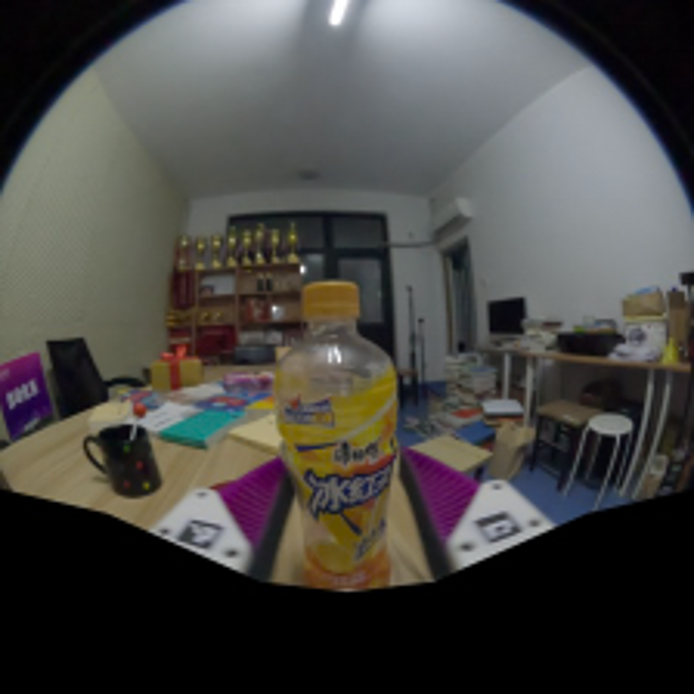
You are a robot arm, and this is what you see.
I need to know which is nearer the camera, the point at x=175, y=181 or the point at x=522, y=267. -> point at x=522, y=267
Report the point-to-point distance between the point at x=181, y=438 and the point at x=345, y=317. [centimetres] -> 48.0
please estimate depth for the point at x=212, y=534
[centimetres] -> 7.1
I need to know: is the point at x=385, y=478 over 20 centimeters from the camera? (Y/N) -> N
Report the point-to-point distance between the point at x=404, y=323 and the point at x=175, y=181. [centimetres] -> 397.1
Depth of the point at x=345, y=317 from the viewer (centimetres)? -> 12.6
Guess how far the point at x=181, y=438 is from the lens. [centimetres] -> 42.9
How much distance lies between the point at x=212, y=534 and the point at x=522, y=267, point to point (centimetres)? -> 288.0
